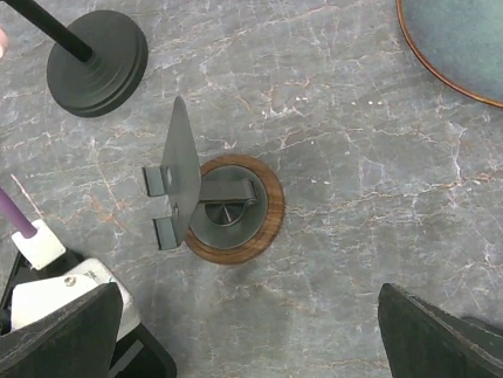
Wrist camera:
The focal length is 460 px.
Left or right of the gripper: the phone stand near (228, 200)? Left.
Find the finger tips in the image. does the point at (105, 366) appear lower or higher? In the image, the point at (105, 366) appears lower than the finger tips.
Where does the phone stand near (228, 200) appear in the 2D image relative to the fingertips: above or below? The phone stand near (228, 200) appears above the fingertips in the 2D image.
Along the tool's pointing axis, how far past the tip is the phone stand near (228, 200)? About 6.4 in, forward only.
